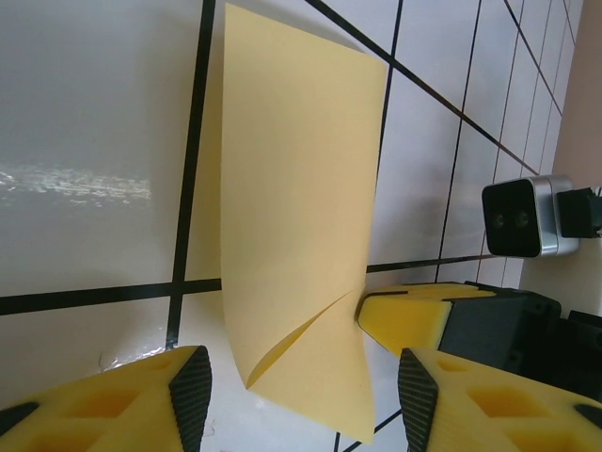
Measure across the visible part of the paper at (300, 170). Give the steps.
Real size ≈ 14.3 cm
Edge pixels: (294, 409), (305, 33)
Apparent size = sqrt((305 - 294)^2 + (409 - 33)^2) = 376 px
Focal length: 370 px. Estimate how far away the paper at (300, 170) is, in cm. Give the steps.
Distance from the camera = focal length * real size / apparent size = 370 * 14.3 / 376 = 14.1 cm
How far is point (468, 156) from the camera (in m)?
0.271
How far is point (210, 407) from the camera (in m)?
0.123
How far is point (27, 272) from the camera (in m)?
0.079
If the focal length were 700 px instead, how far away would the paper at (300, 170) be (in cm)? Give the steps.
Distance from the camera = focal length * real size / apparent size = 700 * 14.3 / 376 = 26.6 cm
